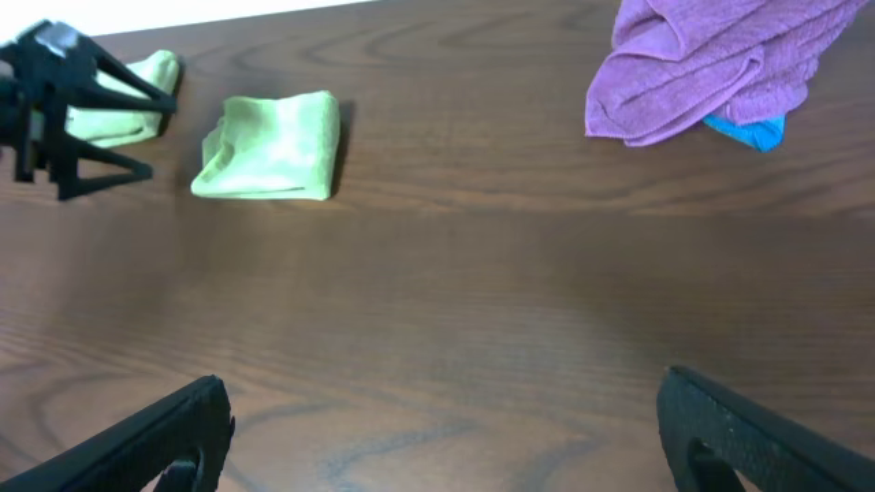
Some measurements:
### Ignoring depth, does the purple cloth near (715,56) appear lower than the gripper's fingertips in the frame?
no

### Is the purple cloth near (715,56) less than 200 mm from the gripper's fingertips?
no

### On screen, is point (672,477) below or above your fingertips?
below

